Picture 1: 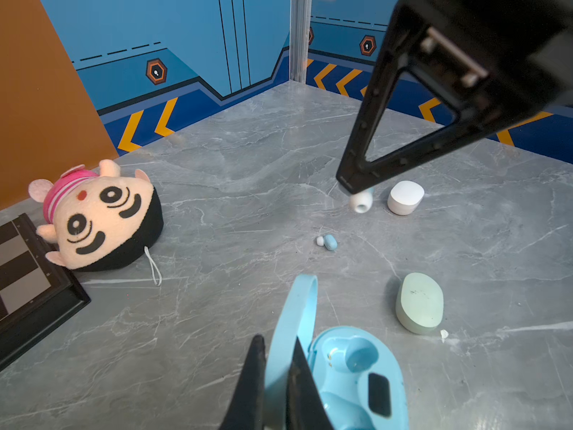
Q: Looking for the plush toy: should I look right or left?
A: left
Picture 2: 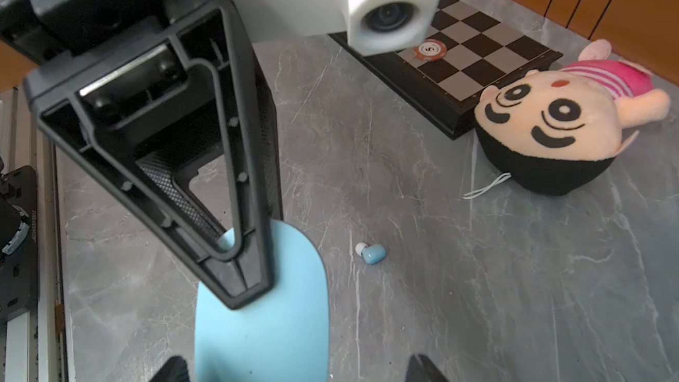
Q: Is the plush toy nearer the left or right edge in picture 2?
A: right
